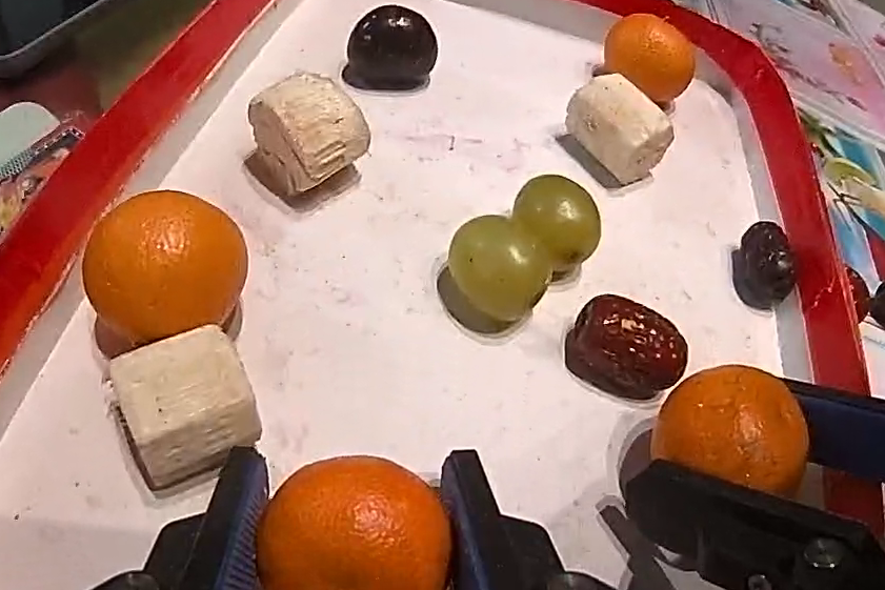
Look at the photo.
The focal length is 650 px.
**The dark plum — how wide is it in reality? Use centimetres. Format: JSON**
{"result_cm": 2.9}

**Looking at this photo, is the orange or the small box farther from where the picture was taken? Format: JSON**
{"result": "small box"}

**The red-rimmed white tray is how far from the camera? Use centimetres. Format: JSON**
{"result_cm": 17.1}

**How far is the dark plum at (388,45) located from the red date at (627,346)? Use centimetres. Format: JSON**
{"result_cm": 12.0}

